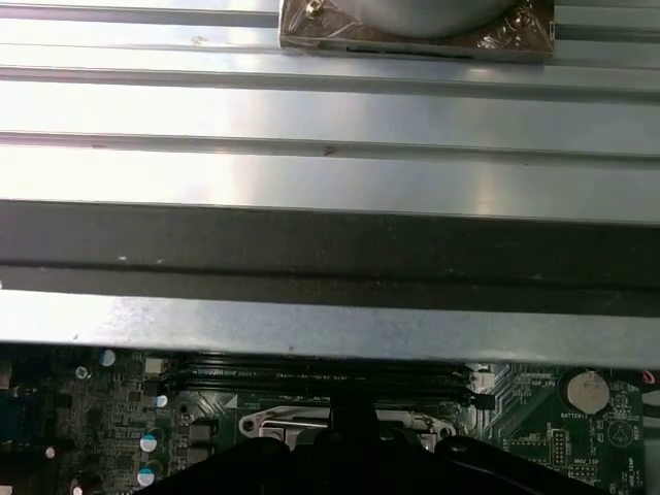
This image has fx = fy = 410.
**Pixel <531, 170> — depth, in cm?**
about 23.6 cm

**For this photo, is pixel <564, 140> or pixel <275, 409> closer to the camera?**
pixel <275, 409>

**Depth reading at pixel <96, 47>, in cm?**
about 24.2 cm

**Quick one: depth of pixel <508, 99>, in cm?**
about 24.1 cm

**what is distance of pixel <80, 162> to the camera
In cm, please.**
about 23.6 cm

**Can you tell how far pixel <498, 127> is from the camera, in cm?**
about 23.9 cm

